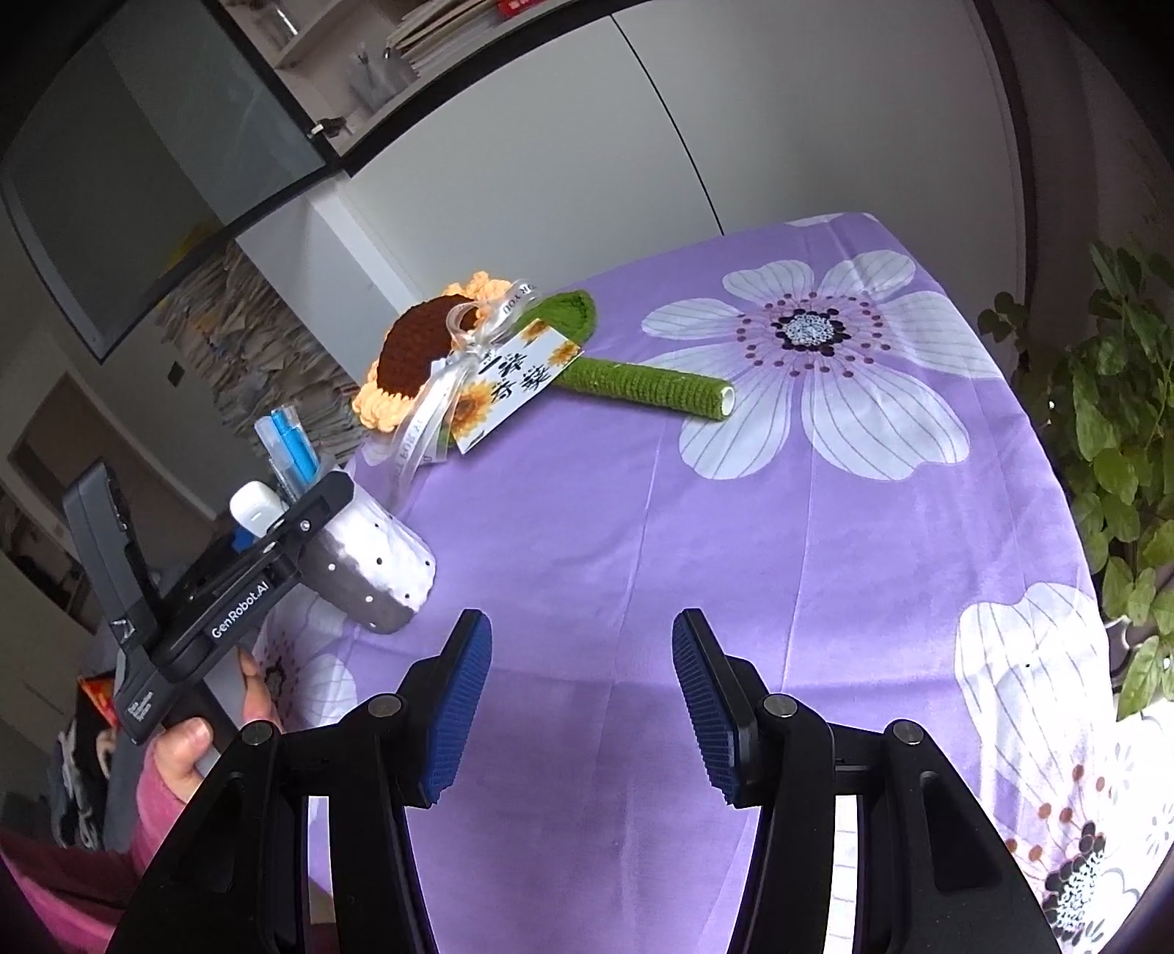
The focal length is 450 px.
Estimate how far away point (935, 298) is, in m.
0.206
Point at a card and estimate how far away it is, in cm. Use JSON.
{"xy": [536, 356], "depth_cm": 31.8}
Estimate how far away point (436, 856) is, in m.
0.150
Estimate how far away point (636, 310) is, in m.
0.360
